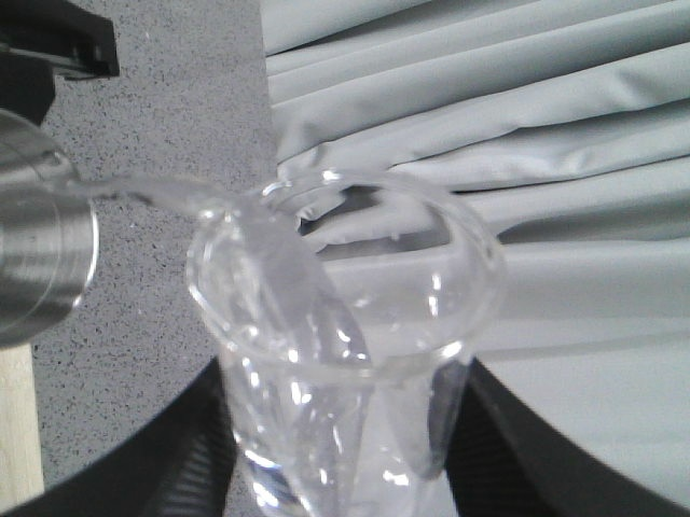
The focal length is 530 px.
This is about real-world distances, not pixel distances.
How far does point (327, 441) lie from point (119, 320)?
0.975 ft

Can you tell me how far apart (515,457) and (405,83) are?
486 millimetres

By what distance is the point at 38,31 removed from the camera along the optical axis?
0.477 feet

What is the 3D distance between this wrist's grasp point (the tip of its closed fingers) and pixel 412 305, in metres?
0.030

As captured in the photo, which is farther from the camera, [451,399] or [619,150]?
[619,150]

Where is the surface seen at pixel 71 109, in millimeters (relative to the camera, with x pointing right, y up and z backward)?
(-168, 83, -323)

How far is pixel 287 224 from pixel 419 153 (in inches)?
15.70

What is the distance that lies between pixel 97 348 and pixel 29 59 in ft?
0.768

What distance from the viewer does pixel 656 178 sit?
0.451 metres

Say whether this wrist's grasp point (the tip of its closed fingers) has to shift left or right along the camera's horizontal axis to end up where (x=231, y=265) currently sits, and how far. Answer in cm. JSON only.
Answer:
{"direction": "left", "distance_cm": 2.5}

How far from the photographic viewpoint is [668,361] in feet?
1.675

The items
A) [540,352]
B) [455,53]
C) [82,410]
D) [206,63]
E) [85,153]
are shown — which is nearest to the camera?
[82,410]

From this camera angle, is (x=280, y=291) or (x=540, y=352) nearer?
(x=280, y=291)

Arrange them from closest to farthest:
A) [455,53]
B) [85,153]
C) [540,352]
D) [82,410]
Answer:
[82,410] → [85,153] → [455,53] → [540,352]

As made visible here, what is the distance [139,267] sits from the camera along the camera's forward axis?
363 mm

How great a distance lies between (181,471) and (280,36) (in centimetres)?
57.4

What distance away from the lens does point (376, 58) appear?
535 mm

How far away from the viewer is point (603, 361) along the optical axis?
529 millimetres

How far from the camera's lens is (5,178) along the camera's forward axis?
108mm

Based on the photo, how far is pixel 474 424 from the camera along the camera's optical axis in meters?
0.093

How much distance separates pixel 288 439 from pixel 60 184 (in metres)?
0.075

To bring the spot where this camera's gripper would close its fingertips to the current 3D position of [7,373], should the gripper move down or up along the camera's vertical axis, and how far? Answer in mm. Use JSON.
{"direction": "down", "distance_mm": 26}

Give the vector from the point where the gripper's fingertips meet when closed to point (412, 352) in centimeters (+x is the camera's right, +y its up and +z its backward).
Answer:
(1.4, 0.7, -0.8)

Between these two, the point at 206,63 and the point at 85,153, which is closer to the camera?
the point at 85,153

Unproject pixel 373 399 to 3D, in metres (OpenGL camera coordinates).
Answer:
(0.004, -0.023, -0.081)

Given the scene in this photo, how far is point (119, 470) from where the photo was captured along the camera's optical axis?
0.072m

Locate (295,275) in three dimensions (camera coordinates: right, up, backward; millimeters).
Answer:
(-12, -6, -117)
